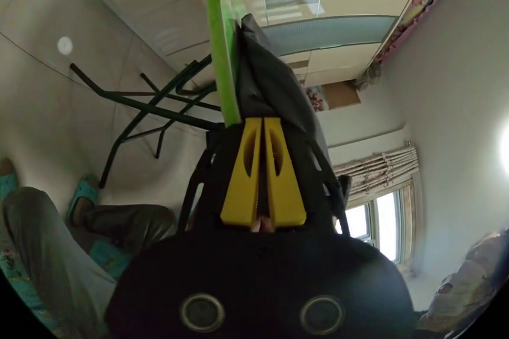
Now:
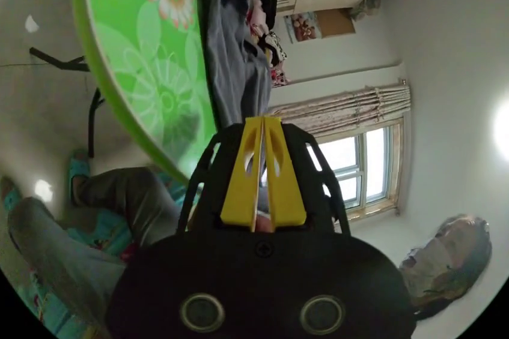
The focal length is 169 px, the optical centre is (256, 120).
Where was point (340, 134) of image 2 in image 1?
[350, 202]
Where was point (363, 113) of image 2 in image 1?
[372, 179]
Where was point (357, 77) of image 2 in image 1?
[364, 144]
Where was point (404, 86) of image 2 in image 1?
[410, 147]
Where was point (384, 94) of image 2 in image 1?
[392, 158]
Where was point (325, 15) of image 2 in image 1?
[332, 88]
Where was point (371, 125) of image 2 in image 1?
[381, 191]
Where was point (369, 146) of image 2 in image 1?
[380, 212]
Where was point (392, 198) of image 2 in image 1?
[407, 262]
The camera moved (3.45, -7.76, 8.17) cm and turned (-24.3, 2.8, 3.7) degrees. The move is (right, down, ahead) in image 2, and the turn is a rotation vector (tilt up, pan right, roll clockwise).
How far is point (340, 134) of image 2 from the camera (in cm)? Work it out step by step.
Same point in image 1: (350, 202)
Lens distortion: too large to triangulate
Estimated depth: about 264.4 cm
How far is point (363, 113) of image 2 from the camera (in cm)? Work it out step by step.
Same point in image 1: (372, 179)
Lens distortion: too large to triangulate
Estimated depth: about 240.0 cm
